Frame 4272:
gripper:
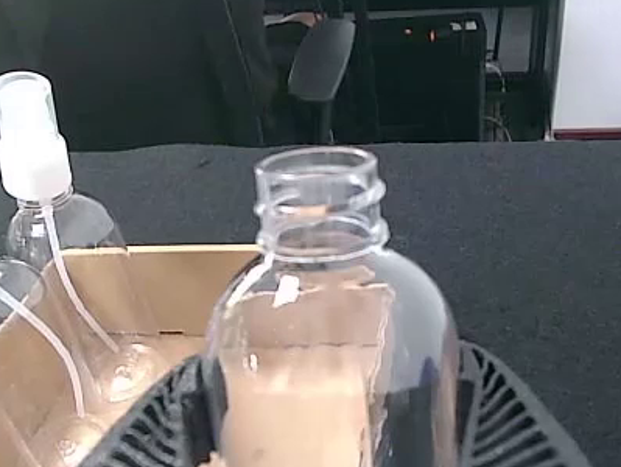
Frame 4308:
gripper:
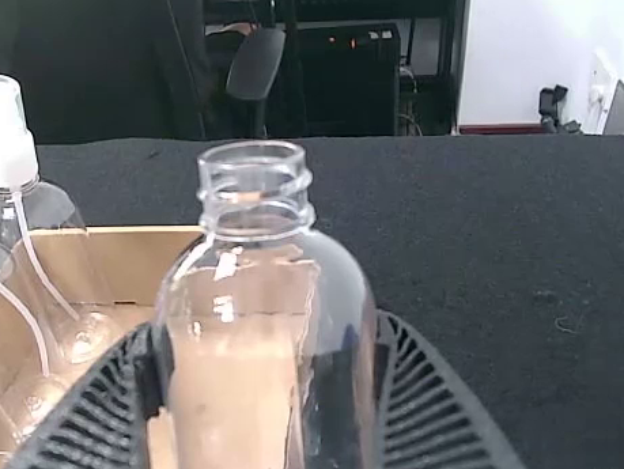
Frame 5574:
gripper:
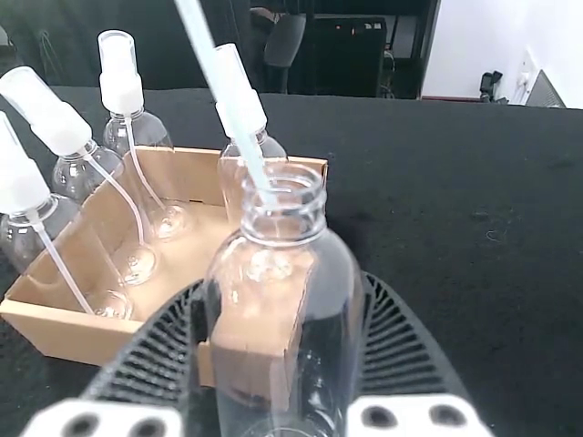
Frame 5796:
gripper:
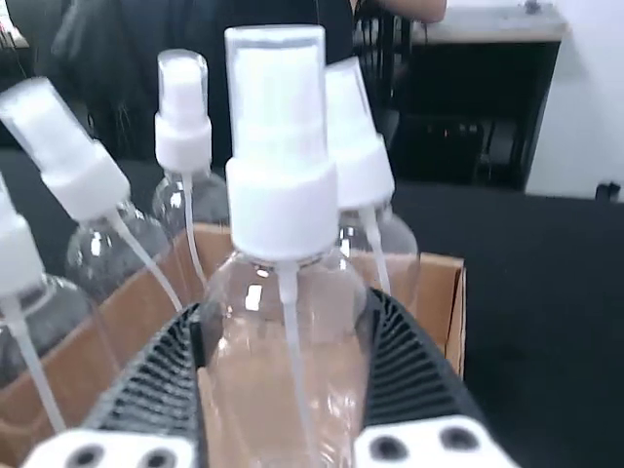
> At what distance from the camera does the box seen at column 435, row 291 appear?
about 22.1 centimeters
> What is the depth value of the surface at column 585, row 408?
about 19.6 centimeters
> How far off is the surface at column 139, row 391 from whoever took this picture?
about 8.9 centimeters
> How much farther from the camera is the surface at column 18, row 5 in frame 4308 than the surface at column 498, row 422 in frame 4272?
49.5 centimeters
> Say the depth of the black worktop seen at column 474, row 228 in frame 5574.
about 29.6 centimeters
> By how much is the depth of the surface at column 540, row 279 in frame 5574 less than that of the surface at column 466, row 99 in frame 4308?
186.7 centimeters
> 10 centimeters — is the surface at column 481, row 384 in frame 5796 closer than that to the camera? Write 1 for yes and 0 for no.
0
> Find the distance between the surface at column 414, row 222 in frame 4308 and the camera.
about 37.1 centimeters
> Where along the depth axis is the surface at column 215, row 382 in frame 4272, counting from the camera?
about 11.8 centimeters
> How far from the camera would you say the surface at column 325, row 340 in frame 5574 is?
about 10.8 centimeters
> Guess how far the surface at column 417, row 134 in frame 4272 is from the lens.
about 210.1 centimeters
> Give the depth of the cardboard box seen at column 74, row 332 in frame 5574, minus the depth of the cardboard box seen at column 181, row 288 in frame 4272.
-11.0 centimeters
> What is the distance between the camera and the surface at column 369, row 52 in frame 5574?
about 192.4 centimeters
